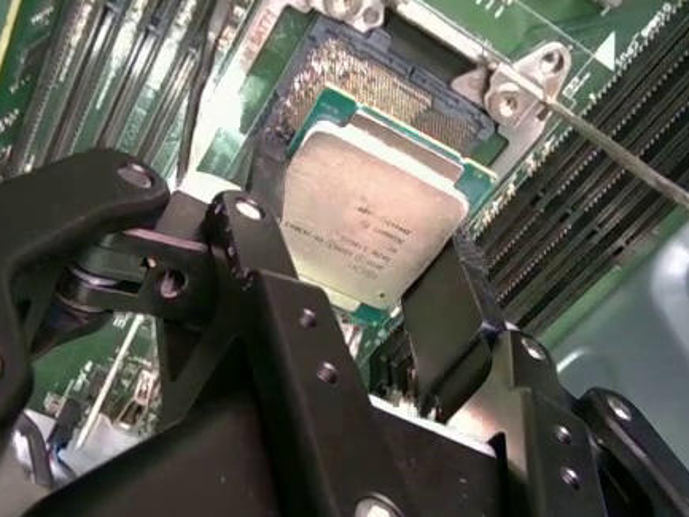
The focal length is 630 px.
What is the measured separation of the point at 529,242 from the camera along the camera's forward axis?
17.7 cm

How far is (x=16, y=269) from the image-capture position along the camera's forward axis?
75 mm

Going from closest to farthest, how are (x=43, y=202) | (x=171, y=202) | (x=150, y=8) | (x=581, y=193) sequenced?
(x=43, y=202) < (x=171, y=202) < (x=150, y=8) < (x=581, y=193)

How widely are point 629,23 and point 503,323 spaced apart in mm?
77

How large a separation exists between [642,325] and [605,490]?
0.271 ft

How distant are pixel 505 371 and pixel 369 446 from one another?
0.049 metres

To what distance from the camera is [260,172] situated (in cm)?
13.4

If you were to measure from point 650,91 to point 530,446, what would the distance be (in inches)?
4.10

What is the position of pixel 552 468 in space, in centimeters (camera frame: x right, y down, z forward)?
(2.8, 2.9, 8.8)

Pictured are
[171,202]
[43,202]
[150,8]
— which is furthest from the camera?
[150,8]

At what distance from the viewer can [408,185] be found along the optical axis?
0.141 m

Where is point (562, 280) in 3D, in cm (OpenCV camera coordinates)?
(6.4, 0.6, 18.7)

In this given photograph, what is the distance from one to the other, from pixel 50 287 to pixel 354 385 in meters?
0.048

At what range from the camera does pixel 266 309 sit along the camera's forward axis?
0.085 metres

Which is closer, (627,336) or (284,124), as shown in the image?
(284,124)

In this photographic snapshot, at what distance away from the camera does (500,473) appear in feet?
0.300

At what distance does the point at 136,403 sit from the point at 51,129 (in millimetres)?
92

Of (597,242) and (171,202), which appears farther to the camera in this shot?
(597,242)

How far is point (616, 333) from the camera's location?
18.6cm

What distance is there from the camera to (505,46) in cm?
14.9

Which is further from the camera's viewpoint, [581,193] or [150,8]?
[581,193]

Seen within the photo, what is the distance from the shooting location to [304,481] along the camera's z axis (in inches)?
2.54

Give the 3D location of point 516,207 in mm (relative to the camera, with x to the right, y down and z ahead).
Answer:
(46, -14, 171)
